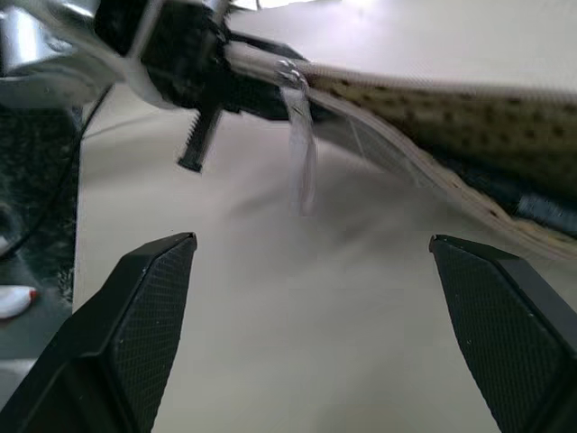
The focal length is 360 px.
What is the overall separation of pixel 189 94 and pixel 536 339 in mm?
174

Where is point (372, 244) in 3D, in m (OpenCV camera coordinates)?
(0.045, 0.014, 0.183)

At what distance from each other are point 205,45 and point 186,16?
0.014 meters

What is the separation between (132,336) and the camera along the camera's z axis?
62mm

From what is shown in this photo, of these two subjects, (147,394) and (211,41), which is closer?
(147,394)

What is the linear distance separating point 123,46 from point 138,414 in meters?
0.153

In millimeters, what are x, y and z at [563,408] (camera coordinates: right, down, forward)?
(46, 32, 59)

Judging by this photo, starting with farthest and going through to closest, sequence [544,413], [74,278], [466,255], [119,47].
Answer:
[74,278] > [119,47] > [466,255] > [544,413]

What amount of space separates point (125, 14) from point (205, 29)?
3.4 centimetres

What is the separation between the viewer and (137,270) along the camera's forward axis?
2.80 inches

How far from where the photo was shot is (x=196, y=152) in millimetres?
194

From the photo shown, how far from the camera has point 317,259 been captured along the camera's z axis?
0.610 ft

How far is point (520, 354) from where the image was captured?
6.4 centimetres

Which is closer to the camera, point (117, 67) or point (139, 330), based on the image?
point (139, 330)

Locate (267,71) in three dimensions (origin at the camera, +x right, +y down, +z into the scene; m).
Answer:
(-0.008, -0.066, 0.161)

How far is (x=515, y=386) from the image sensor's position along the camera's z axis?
0.066m

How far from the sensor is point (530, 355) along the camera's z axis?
62mm

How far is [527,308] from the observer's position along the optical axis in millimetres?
64

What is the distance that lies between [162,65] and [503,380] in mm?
171

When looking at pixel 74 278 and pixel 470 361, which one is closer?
pixel 470 361

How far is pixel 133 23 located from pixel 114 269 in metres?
0.128

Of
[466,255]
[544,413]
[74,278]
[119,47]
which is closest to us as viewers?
[544,413]

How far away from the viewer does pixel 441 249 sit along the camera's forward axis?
0.325 ft
